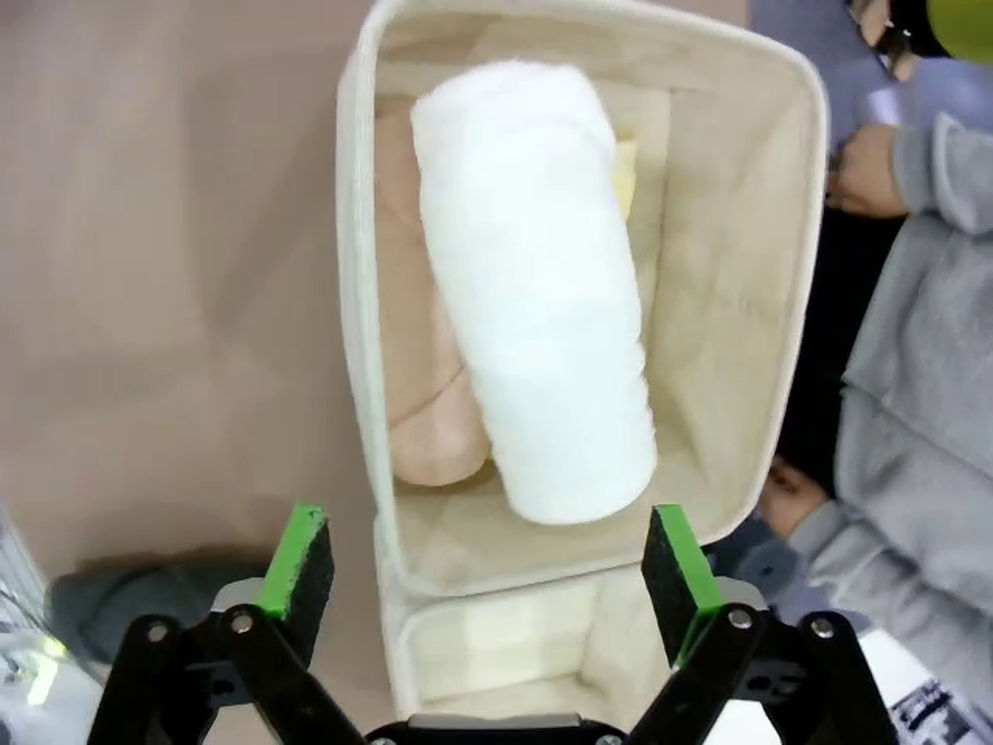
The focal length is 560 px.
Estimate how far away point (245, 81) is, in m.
0.269
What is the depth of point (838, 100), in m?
1.162
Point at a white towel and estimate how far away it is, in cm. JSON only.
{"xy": [525, 233], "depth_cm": 20.8}
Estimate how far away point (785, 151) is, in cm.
24.9
